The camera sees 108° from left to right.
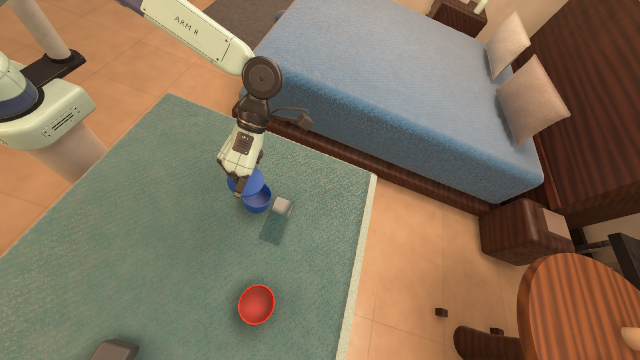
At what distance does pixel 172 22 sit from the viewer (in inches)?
14.83

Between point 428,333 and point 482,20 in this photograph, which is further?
point 482,20

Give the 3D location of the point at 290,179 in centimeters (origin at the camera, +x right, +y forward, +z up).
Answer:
(-9.6, 75.9, 0.2)

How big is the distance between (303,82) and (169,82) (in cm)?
109.8

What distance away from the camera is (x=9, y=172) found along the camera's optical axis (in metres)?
1.208

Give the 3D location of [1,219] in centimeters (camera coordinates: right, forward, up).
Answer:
(-151.2, 110.9, -18.7)

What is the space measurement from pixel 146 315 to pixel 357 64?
161.0 cm

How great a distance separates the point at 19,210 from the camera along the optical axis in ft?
3.750

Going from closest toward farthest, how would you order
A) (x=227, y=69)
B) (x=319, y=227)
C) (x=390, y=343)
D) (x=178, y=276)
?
(x=227, y=69), (x=178, y=276), (x=319, y=227), (x=390, y=343)

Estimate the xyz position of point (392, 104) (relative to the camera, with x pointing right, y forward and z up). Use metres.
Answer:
(0.446, 1.439, 0.465)

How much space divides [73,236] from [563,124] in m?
2.563

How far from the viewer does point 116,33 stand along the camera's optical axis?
1829 millimetres

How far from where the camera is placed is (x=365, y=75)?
4.958 feet

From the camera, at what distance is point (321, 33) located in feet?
5.296

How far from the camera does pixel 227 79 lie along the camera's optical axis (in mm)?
1894

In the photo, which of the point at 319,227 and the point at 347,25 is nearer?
the point at 319,227

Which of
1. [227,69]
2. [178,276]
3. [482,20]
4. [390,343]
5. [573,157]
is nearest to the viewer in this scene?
[227,69]

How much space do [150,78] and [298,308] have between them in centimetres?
194.7

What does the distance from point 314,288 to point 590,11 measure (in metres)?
2.792

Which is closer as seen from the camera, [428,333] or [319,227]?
[319,227]

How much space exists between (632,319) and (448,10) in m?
2.610

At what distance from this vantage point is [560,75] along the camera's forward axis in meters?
1.787

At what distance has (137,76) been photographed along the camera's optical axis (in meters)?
1.688
